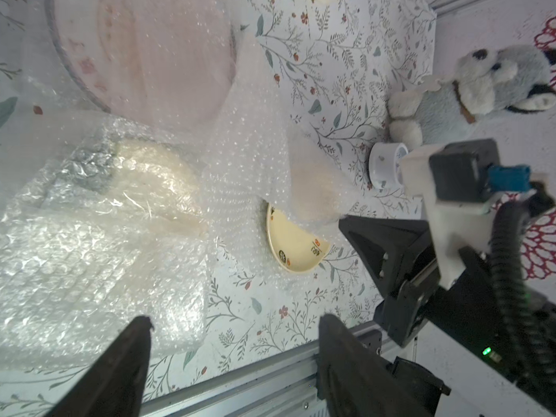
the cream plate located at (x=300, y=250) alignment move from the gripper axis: 90mm to the right, 185mm down
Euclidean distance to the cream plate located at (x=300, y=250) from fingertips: 323mm
